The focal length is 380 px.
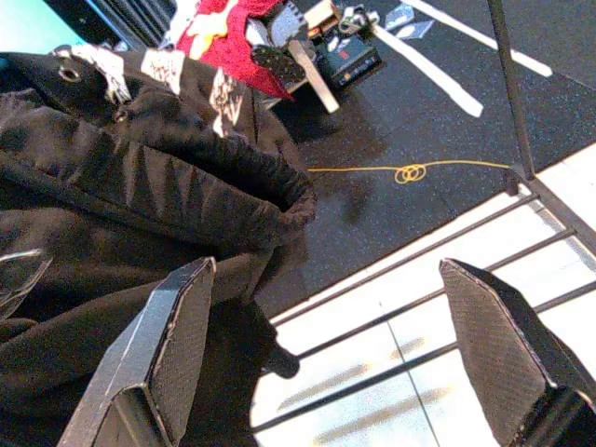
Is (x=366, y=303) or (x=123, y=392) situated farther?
(x=366, y=303)

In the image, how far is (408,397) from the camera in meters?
0.791

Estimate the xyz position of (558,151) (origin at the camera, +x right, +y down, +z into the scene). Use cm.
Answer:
(61.8, -16.0, 87.9)

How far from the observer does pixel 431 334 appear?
0.820 meters

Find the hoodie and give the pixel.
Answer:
(141, 213)

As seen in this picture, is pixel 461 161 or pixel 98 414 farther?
pixel 461 161

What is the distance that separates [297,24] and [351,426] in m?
1.164

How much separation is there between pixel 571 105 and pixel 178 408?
1138 mm

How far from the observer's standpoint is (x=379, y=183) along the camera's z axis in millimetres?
1199

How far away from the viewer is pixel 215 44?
123.7 cm

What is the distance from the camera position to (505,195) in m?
0.905

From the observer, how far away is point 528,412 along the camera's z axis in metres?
0.072

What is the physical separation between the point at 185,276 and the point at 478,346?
0.074 meters

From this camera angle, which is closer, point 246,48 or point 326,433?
point 326,433

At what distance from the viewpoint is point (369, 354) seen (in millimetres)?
882

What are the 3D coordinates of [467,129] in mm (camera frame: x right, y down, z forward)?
(495, -259, 1082)

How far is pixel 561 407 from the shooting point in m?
0.067
